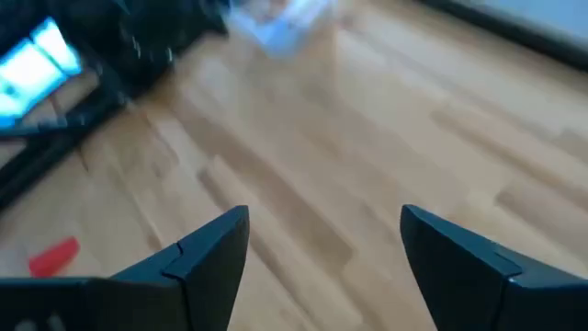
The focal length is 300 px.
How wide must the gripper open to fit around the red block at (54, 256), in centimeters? 3.8
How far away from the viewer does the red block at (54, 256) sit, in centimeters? 41.4
